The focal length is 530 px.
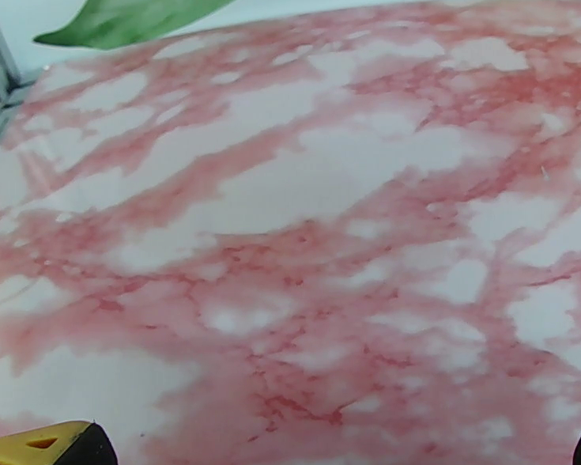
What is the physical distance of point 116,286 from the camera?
22.9 centimetres

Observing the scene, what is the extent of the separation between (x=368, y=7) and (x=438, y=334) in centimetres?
26.1

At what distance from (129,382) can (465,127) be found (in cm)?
19.7

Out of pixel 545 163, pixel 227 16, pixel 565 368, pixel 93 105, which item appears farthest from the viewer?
pixel 227 16

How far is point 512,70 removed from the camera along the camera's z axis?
284mm

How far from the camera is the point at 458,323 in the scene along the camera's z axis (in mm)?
189

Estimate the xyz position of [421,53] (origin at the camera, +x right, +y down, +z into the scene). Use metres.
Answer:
(0.079, -0.109, 0.308)

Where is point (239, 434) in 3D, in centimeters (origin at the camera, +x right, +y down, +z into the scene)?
(-1.9, 7.0, 17.6)

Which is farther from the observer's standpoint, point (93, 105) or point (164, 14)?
point (164, 14)

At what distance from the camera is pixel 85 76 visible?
36.5 cm

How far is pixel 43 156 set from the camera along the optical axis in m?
0.307

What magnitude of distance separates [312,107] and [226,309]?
0.430 feet

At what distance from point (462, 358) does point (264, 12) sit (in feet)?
1.044

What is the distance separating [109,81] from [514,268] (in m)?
0.292

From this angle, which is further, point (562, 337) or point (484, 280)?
point (484, 280)

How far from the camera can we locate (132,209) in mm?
259

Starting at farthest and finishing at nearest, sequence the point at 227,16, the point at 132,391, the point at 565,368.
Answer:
1. the point at 227,16
2. the point at 132,391
3. the point at 565,368

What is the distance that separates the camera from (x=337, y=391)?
0.181 m

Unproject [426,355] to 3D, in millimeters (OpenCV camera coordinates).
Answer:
(48, 44, 183)

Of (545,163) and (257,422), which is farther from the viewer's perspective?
(545,163)

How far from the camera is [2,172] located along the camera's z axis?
0.306 metres

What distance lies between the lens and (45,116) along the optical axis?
33.9cm

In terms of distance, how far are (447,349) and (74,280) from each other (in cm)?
16.7
